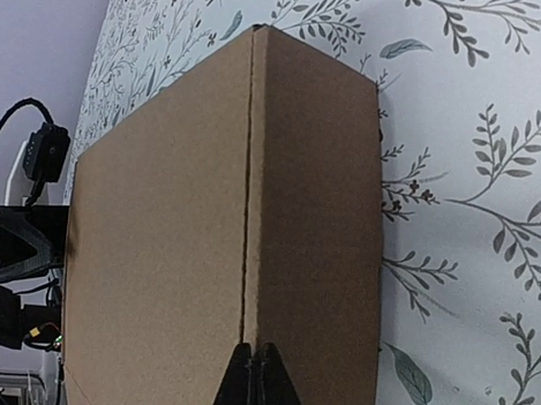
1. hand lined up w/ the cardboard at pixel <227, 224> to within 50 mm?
yes
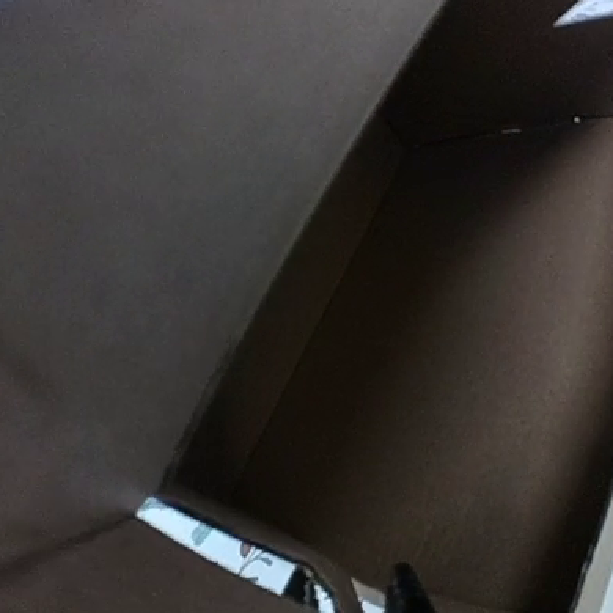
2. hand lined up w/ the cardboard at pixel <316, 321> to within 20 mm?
no
